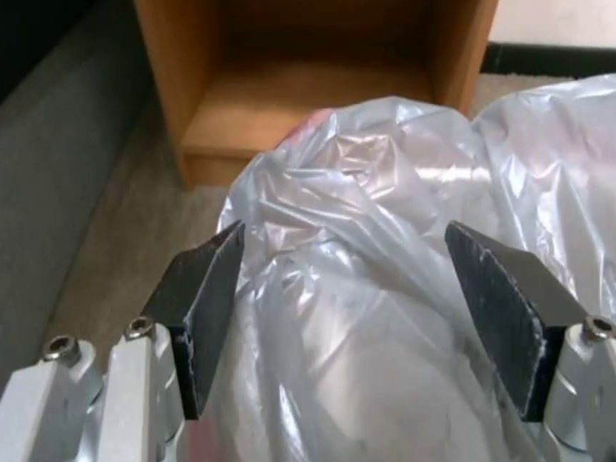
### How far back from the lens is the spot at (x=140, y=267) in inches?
It's 18.3 inches away.

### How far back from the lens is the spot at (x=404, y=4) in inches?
It's 24.2 inches away.

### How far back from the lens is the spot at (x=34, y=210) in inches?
It's 15.5 inches away.

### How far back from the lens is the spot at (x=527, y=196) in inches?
It's 5.1 inches away.

